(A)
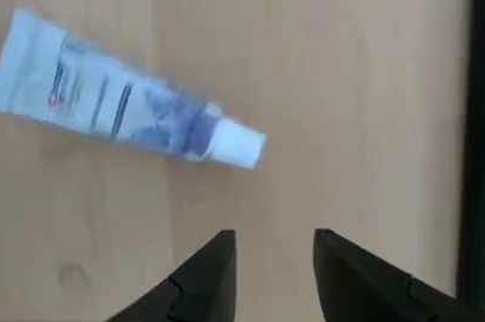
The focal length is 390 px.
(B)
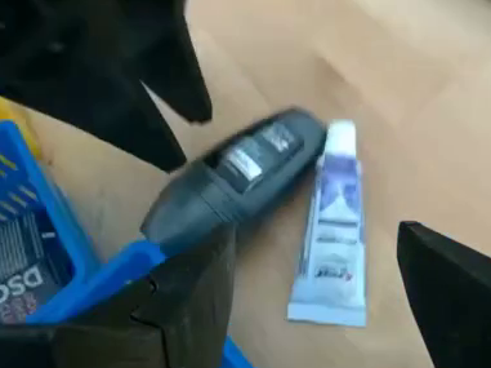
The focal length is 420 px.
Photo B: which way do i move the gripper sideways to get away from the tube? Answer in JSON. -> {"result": "left"}
